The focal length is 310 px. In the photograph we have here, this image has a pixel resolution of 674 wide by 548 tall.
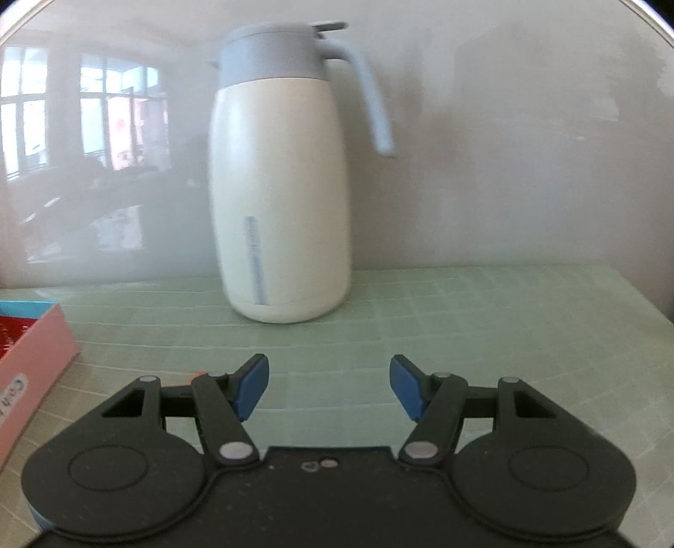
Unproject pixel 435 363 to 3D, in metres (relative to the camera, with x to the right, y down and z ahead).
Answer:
(0.081, 0.059, 0.227)

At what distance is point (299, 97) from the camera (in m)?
0.21

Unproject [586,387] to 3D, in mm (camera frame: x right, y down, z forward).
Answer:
(204, 79, 177)

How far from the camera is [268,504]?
0.139ft

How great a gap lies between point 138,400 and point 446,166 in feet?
1.22

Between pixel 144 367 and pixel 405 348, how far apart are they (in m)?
0.22

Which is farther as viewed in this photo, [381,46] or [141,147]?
[141,147]

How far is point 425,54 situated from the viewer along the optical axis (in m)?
0.28

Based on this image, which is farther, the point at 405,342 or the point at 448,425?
the point at 405,342

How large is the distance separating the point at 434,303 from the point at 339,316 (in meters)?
0.10

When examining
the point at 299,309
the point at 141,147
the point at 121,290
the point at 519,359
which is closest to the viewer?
the point at 519,359

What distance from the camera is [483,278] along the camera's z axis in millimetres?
342

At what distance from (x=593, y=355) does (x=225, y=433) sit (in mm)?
301

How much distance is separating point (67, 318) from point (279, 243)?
304mm

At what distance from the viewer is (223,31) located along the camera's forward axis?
0.866 ft

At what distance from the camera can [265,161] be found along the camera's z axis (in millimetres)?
221

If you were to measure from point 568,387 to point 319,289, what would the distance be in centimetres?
22.6

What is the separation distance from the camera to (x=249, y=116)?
21.1 centimetres

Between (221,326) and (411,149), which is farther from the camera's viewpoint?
(411,149)

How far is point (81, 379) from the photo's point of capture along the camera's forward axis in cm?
20.4

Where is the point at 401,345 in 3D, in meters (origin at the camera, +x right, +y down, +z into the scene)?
(0.058, 0.047, 0.249)

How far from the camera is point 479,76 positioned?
0.933 ft

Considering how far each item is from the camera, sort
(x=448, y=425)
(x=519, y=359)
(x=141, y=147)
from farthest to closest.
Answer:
(x=141, y=147) > (x=519, y=359) > (x=448, y=425)
